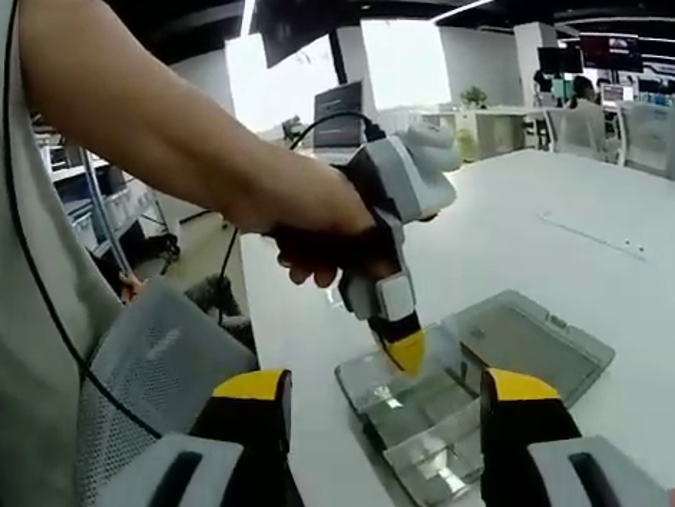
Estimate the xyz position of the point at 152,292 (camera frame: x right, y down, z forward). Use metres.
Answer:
(-0.209, 0.046, 0.293)

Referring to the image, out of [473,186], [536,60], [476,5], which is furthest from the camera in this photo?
[536,60]

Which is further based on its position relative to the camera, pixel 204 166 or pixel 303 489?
pixel 303 489

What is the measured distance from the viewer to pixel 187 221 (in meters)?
4.279

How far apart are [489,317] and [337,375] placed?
0.588 ft

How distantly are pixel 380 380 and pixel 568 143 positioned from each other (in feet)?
7.981

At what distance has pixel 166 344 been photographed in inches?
10.93

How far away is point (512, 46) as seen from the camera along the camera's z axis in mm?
4415

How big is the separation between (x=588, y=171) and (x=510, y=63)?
5968 millimetres

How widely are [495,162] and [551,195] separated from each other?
41.5 centimetres

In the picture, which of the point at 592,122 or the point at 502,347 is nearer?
the point at 502,347

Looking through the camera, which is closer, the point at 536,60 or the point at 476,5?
the point at 476,5

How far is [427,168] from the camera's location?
204mm

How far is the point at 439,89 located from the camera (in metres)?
4.586

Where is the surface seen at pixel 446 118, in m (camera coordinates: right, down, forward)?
(1.605, -2.046, 4.024)

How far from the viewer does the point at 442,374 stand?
285 mm

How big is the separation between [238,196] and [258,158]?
2.8 cm

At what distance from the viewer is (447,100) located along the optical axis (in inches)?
185.00

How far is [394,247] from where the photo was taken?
197 mm

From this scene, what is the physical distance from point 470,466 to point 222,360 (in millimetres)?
300

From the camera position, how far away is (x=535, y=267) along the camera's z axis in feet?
1.283

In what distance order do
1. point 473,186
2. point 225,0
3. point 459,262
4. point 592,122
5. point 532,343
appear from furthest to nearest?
point 225,0, point 592,122, point 473,186, point 459,262, point 532,343

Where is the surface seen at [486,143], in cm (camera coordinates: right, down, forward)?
(196.8, -146.8, 350.5)
